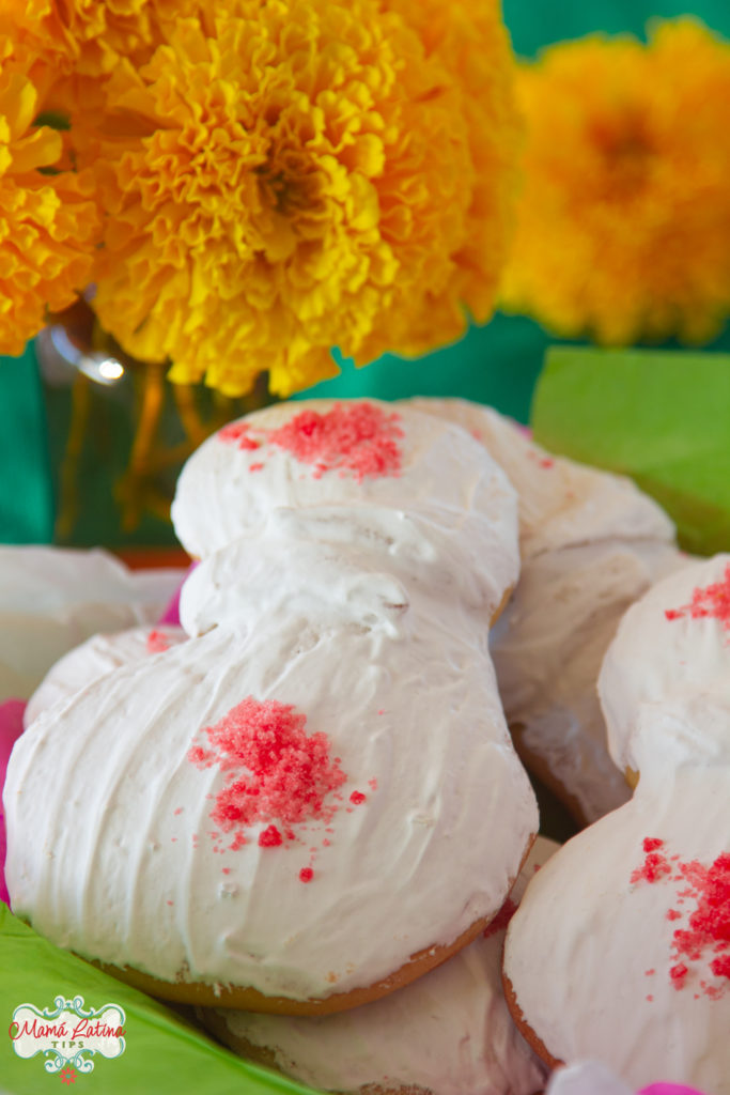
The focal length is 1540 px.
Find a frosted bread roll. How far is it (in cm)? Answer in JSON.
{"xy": [565, 602], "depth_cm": 31.5}
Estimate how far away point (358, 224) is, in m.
0.290
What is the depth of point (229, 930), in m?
0.236
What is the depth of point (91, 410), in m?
0.376
